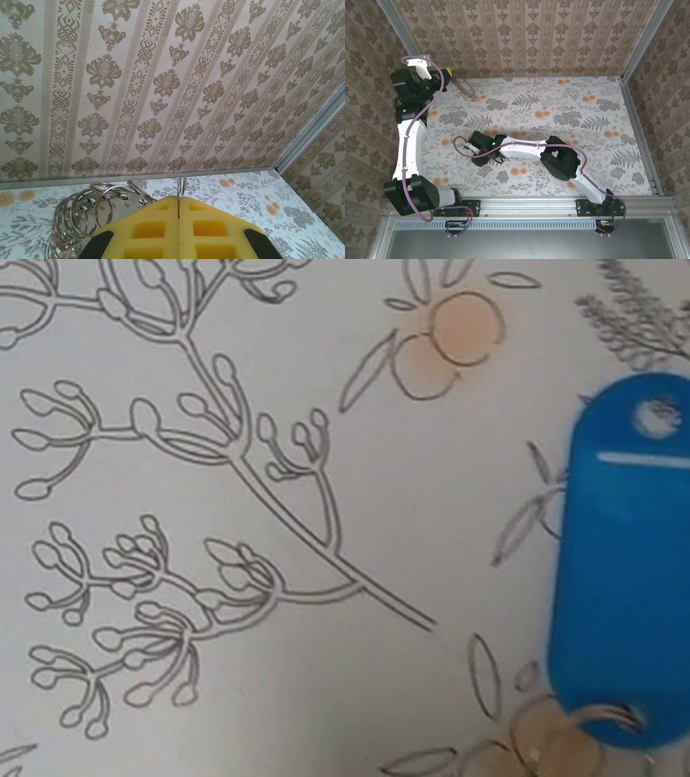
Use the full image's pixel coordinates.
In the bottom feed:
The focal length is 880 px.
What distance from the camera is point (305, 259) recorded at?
12.9cm

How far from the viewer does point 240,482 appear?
4.96 inches

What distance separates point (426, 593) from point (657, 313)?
50 mm

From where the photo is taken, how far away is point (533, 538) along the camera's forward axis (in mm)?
116

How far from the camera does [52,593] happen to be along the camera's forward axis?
5.08 inches

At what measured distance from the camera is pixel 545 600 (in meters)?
0.12

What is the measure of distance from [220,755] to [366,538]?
36 mm

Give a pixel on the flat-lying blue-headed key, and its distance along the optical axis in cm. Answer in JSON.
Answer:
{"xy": [645, 556], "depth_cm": 11.0}

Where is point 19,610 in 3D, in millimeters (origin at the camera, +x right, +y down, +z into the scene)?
(-47, 13, 130)

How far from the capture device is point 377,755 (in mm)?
116

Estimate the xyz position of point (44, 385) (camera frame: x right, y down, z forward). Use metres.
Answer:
(-0.044, -0.019, 0.135)

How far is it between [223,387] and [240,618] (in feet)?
0.11

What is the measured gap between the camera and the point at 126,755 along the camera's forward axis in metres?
0.12

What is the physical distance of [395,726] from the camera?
116 millimetres

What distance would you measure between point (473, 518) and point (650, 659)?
3.0 cm
